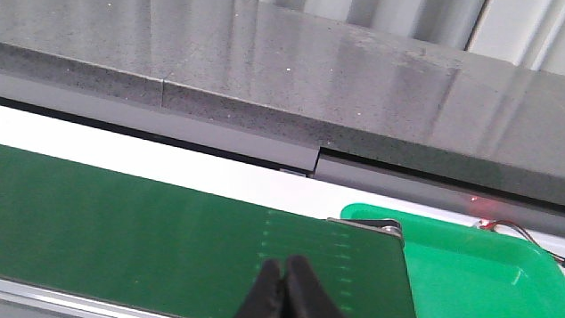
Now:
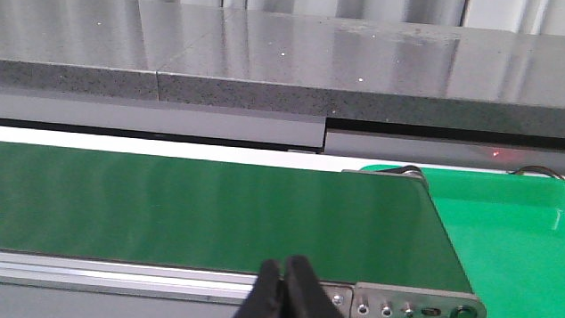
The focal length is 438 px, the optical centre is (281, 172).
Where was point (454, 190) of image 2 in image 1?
[428, 237]
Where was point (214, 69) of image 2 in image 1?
[219, 82]
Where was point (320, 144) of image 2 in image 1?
[311, 168]
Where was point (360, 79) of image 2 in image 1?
[358, 113]
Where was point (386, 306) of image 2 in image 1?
out of view
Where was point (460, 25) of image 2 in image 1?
[466, 46]
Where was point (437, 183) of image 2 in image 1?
[413, 230]
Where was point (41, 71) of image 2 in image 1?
[49, 62]
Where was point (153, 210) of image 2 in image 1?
[149, 247]
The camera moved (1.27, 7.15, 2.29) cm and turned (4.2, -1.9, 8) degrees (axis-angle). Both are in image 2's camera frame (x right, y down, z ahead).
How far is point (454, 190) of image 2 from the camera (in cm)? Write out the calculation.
In image 1: (428, 237)
Lens distortion: small
Corrected for the turn = (428, 237) rotated by (-4.2, 1.9, -8) degrees = (456, 248)
Parallax in y = 248 - 190 = 58 px
Pixels from centre = 248 - 172 = 76 px
Depth = (focal length * move down - pixels from centre * move ahead) / parallax = (438 * 7.15 - 76 * 2.29) / 58 = (3131.7 - 174.04) / 58 = 2957.66 / 58 = 51.0 cm
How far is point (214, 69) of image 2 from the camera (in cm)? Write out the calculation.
In image 1: (219, 82)
Lens distortion: small
Corrected for the turn = (219, 82) rotated by (-4.2, 1.9, -8) degrees = (225, 124)
Parallax in y = 124 - 69 = 55 px
Pixels from centre = 124 - 172 = -48 px
Depth = (focal length * move down - pixels from centre * move ahead) / parallax = (438 * 7.15 - (-48) * 2.29) / 55 = (3131.7 - (-109.92)) / 55 = 3241.62 / 55 = 58.9 cm
